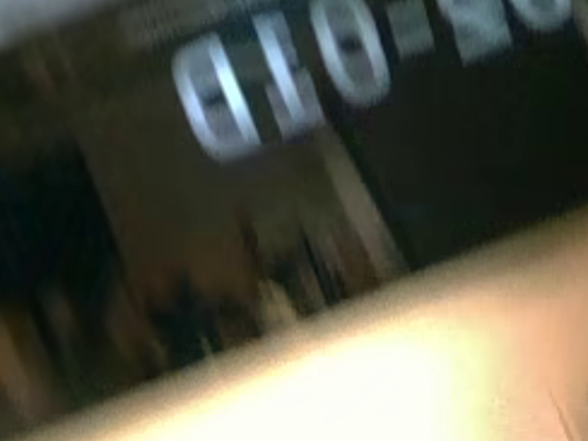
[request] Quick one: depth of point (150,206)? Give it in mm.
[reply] 868
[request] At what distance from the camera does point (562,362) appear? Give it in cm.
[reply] 78.9
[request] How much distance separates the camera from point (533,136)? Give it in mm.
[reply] 884
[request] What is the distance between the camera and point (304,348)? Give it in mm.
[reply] 764
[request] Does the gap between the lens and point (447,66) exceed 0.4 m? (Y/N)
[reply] Y
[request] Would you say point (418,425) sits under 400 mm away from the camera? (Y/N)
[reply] N
